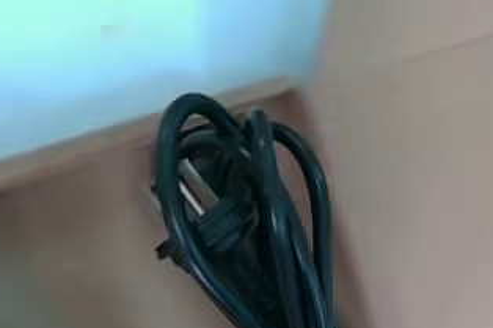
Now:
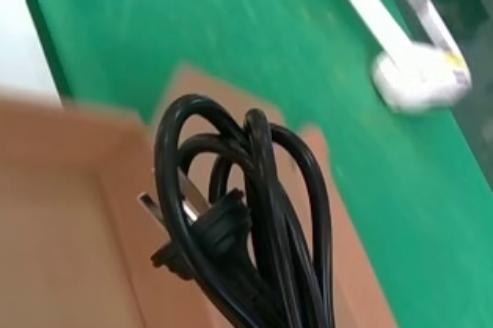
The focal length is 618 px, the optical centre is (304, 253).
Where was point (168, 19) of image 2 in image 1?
out of view
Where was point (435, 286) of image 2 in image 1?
out of view
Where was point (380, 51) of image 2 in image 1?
out of view
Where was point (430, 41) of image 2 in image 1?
out of view
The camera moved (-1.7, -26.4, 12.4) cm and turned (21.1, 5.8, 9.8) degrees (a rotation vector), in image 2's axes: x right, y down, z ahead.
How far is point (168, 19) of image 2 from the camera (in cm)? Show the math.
Match in image 1: out of view, so can't triangulate
Estimated depth ≈ 49.6 cm
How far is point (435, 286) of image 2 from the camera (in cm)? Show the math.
Match in image 1: out of view, so can't triangulate
Estimated depth ≈ 59.5 cm
